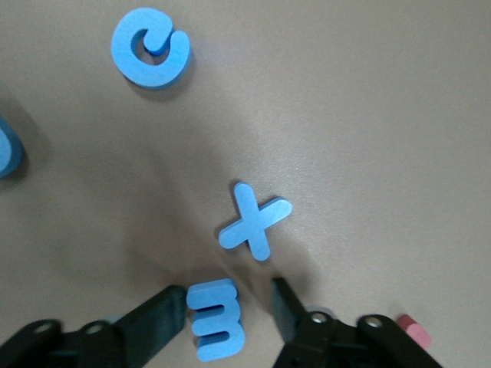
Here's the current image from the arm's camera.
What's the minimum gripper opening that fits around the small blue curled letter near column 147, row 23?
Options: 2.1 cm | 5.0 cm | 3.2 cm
3.2 cm
